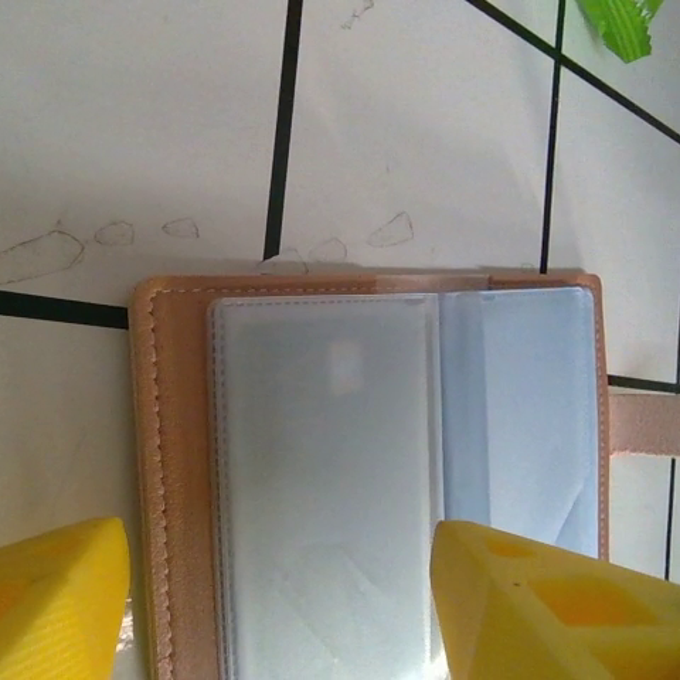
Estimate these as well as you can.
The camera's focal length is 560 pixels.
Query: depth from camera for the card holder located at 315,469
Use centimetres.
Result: 11 centimeters
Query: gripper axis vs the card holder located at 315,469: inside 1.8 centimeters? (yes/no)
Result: yes
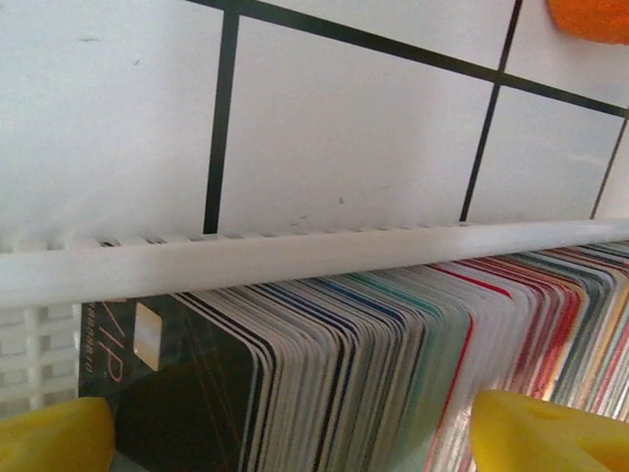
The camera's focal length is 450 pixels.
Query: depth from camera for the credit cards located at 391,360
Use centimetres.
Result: 8 centimeters
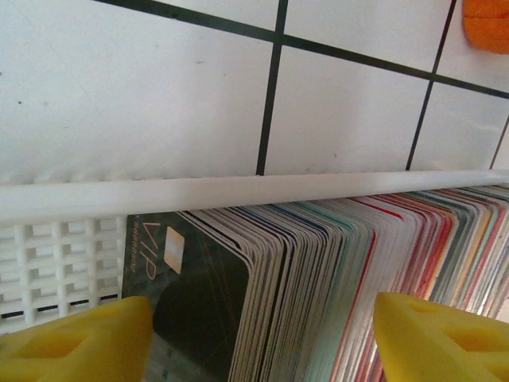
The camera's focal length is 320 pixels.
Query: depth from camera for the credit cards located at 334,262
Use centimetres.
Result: 9 centimeters
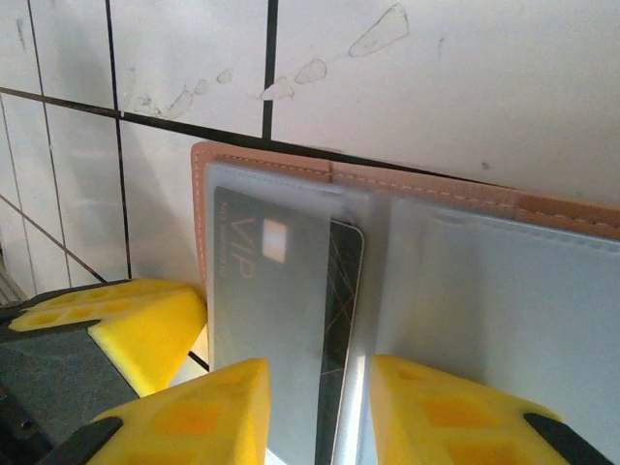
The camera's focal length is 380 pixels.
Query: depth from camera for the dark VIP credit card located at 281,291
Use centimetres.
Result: 11 centimeters
